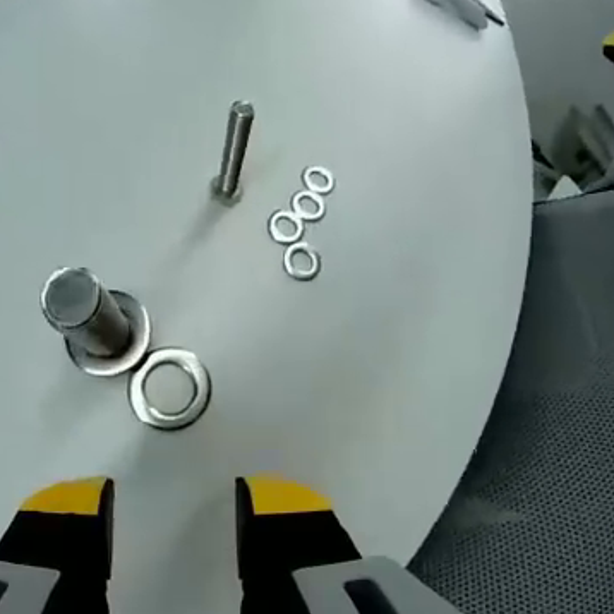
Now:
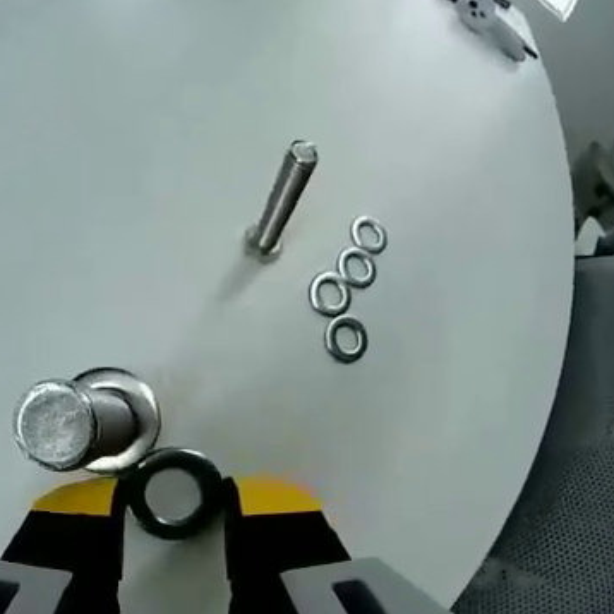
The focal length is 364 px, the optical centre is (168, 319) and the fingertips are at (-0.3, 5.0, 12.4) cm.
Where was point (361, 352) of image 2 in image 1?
[316, 273]
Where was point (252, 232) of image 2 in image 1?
[216, 181]
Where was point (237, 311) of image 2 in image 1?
[206, 245]
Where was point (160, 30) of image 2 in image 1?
[132, 24]
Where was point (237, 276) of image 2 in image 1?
[205, 217]
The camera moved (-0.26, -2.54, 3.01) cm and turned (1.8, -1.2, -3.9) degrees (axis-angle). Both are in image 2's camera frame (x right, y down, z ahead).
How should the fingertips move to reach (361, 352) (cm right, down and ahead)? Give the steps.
In image 1: (316, 273)
Lens distortion: too large to triangulate
Estimated depth ≈ 13.3 cm
Right of the camera ≈ 7.9 cm
Down from the camera ≈ 1.3 cm
From the fingertips = (right, down, depth) − fingertips = (7.9, 1.3, 13.3) − (-0.3, 5.0, 12.4) = (8.2, -3.7, 0.9) cm
Between the fingers? no
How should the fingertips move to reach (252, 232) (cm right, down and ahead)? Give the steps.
In image 1: (216, 181)
Lens distortion: too large to triangulate
Estimated depth ≈ 14.2 cm
Right of the camera ≈ 3.4 cm
Down from the camera ≈ -3.5 cm
From the fingertips = (right, down, depth) − fingertips = (3.4, -3.5, 14.2) − (-0.3, 5.0, 12.4) = (3.7, -8.5, 1.8) cm
Between the fingers? no
